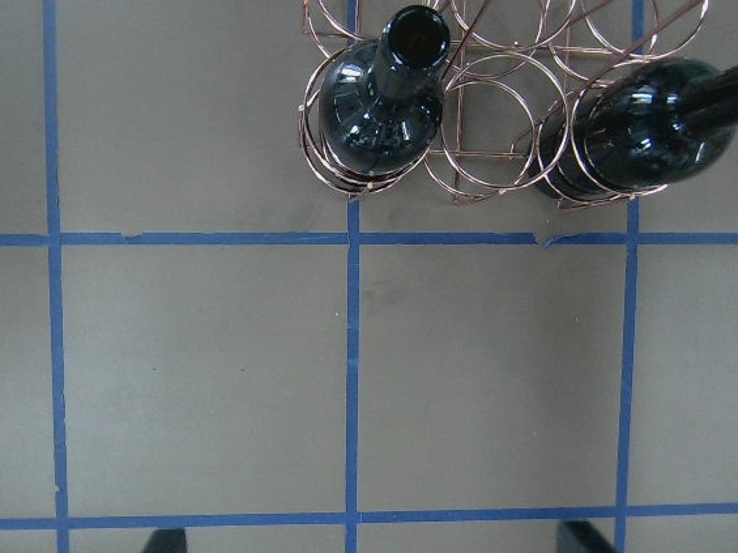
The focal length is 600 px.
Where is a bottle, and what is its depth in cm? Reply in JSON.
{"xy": [382, 94], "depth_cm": 29.3}
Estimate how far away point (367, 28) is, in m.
0.488
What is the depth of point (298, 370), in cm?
50.7
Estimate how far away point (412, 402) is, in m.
0.513
